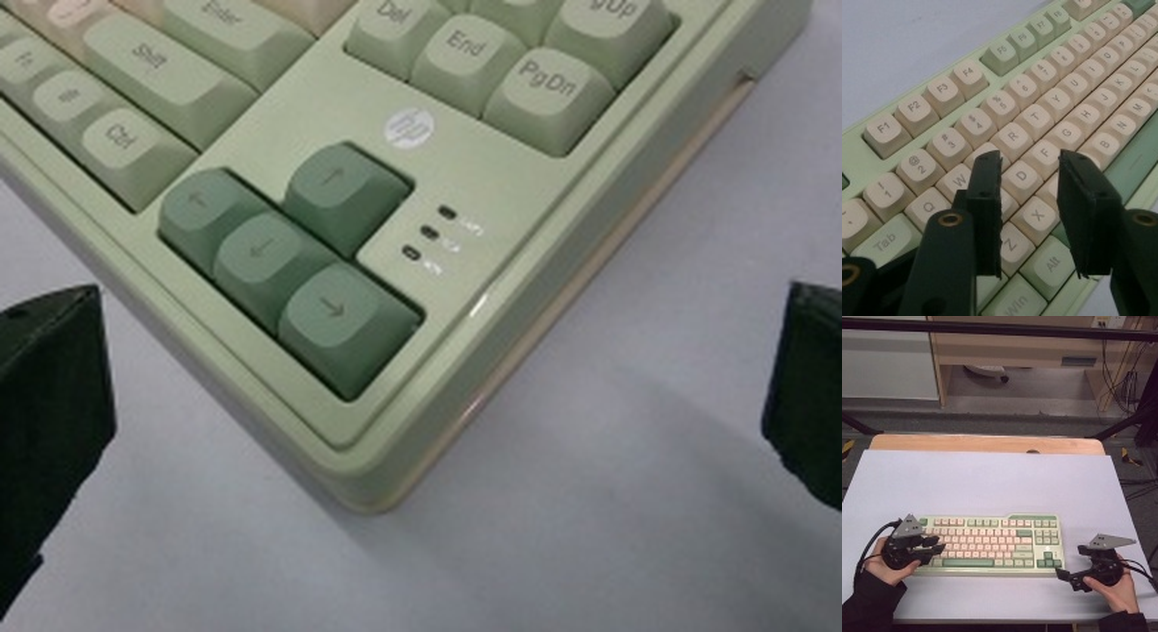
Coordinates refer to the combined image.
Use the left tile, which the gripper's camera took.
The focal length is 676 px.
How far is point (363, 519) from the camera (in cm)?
12.0
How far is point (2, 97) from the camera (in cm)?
17.0
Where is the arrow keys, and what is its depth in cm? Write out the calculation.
Location: (282, 251)
Opposite edges: (235, 300), (297, 231)
Apparent size = sqrt((297 - 235)**2 + (300 - 231)**2) = 93 px
Physical size ~ 1.6 cm
Distance from the camera = focal length * physical size / apparent size = 676 * 1.6 / 93 = 11.6 cm
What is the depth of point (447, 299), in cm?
11.3
